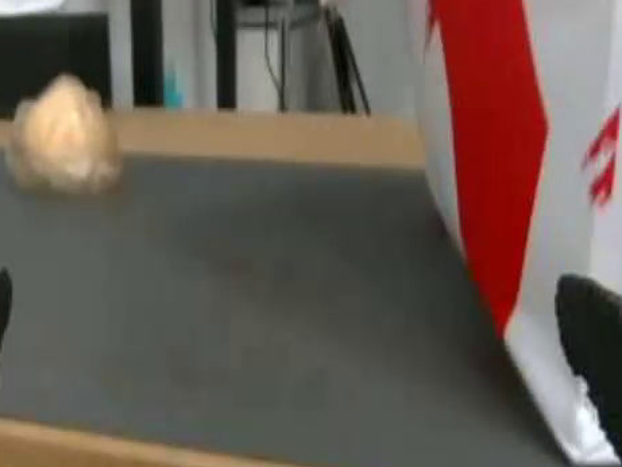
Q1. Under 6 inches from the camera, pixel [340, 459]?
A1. no

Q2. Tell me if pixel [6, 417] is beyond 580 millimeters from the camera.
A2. no

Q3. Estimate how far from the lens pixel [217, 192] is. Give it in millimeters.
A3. That's 544 millimeters.

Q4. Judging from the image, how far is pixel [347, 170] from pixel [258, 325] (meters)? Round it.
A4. My estimate is 0.28 meters.

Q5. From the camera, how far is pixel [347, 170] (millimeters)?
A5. About 611 millimeters from the camera.

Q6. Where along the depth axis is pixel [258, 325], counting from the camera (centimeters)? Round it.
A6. It's 35 centimeters away.

